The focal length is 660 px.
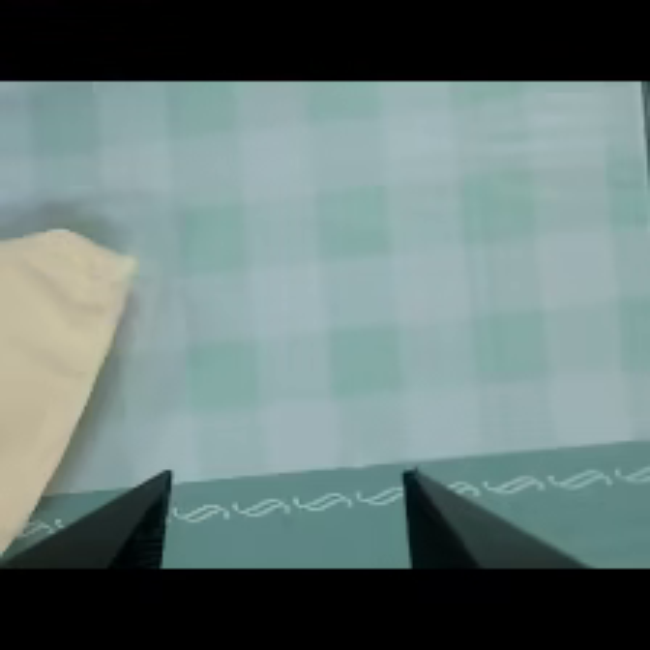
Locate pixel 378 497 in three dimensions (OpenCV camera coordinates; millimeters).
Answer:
(56, 79, 385)

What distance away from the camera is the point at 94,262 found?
0.390 metres

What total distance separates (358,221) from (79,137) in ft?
0.557

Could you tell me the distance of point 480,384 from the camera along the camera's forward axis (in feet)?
1.250

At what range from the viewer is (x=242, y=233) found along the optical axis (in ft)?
1.279

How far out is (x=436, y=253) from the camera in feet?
1.248

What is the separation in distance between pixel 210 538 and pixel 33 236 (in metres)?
0.204

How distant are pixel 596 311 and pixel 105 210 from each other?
11.28 inches

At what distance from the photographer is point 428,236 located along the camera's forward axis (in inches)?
14.97

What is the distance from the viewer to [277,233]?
0.389 metres

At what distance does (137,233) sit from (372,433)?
180 millimetres

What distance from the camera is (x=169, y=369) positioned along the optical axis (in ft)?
1.286

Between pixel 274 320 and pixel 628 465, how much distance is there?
8.50 inches

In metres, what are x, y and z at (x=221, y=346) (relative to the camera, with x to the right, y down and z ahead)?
(-0.035, -0.008, 0.390)

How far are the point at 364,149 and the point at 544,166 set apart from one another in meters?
0.101

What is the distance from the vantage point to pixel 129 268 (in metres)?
0.390

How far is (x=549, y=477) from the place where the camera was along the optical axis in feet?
1.242

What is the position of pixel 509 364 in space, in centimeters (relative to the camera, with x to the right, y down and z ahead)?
(12.9, 0.2, 37.9)
